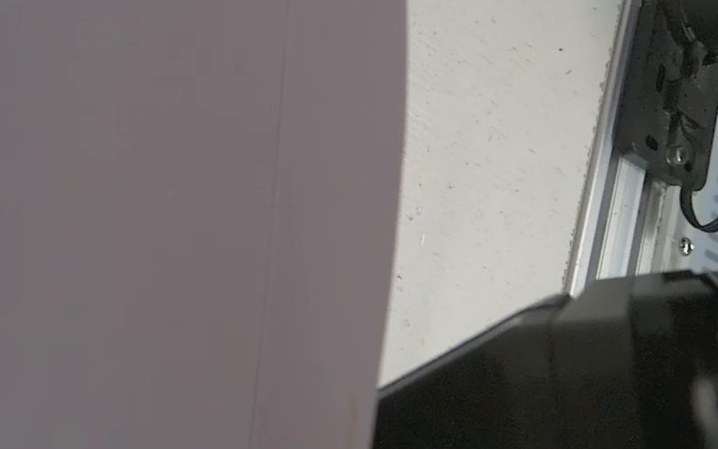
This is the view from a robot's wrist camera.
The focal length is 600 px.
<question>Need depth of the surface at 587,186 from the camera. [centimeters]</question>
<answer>32.8</answer>
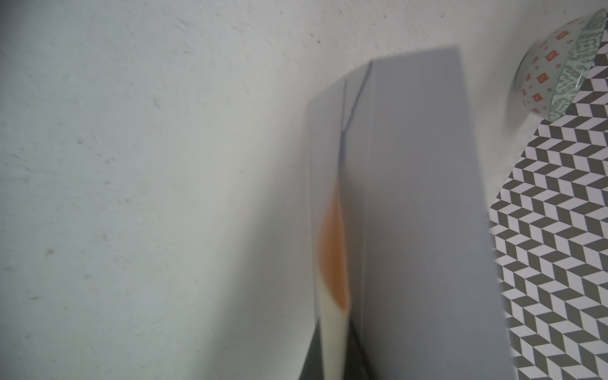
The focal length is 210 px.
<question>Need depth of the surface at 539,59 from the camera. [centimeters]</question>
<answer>30.5</answer>
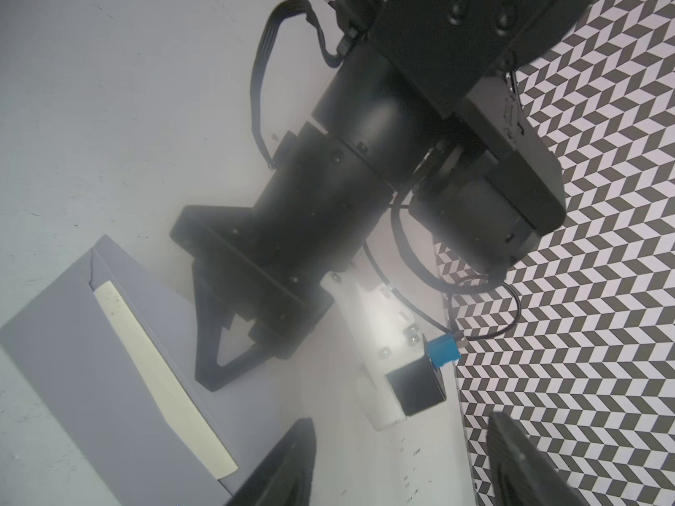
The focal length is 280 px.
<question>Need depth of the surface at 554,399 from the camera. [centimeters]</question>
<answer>46.5</answer>
